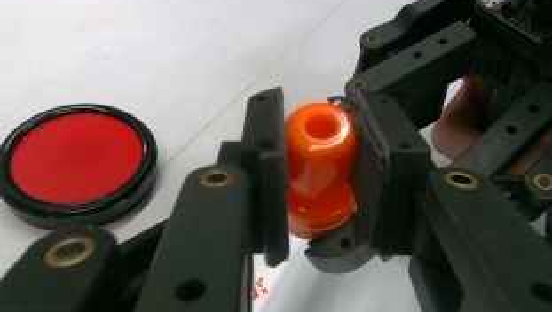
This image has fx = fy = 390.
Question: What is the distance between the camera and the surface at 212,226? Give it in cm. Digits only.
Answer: 6.3

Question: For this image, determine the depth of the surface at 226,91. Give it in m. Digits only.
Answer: 0.247

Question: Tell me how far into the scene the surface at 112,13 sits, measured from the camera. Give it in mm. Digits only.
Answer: 282

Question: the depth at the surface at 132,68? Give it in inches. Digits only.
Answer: 9.7

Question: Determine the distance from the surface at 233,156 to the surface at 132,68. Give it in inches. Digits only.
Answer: 7.3

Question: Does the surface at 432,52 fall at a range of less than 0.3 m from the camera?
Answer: yes

